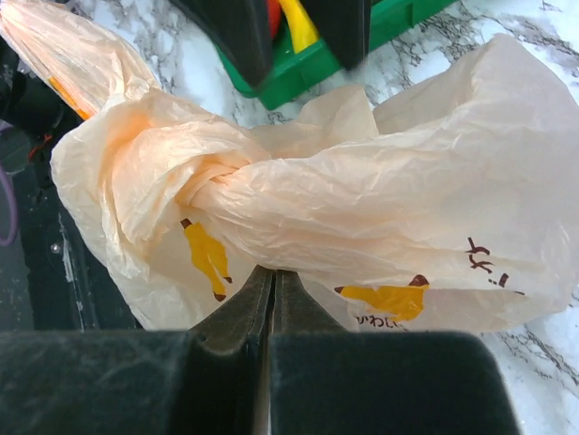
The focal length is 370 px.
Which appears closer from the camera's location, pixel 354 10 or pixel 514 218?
pixel 514 218

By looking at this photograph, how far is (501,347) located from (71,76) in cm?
33.1

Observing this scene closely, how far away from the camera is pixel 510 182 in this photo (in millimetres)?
124

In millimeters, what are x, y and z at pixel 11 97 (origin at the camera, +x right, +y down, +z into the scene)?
(-319, -138, 422)

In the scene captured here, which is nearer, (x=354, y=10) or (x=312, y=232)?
(x=312, y=232)

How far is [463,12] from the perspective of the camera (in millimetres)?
378

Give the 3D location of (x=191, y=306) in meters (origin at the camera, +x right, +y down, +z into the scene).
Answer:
(-0.039, 0.036, 0.147)

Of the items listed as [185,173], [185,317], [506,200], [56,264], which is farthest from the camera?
[56,264]

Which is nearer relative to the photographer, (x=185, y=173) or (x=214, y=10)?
(x=185, y=173)

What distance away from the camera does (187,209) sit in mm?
113

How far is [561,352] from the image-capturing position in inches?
10.95

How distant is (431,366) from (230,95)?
43.8 cm

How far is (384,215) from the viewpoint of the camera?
0.360ft

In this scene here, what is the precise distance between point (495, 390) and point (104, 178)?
4.79 inches

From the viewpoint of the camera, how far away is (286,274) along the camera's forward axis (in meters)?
0.123

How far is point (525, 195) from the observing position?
0.129m

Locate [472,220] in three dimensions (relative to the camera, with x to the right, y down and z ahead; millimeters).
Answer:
(61, 1, 121)

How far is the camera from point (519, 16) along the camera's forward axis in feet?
1.180

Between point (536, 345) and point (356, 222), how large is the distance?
0.266m

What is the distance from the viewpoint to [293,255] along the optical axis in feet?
0.367

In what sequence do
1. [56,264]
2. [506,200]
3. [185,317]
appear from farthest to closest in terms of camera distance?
[56,264], [185,317], [506,200]

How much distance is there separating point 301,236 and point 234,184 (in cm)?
2.5
